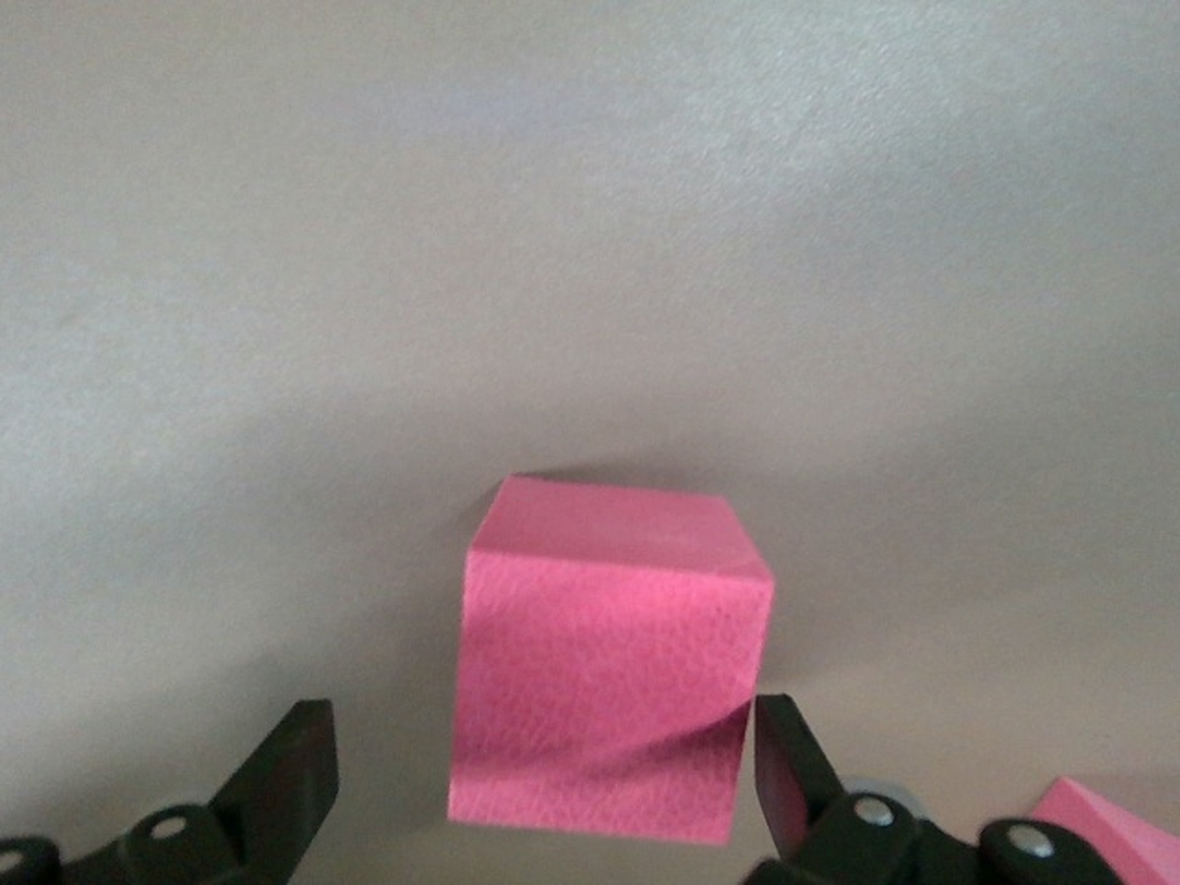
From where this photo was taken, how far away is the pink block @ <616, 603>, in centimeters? 13.2
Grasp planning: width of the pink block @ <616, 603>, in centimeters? 5.6
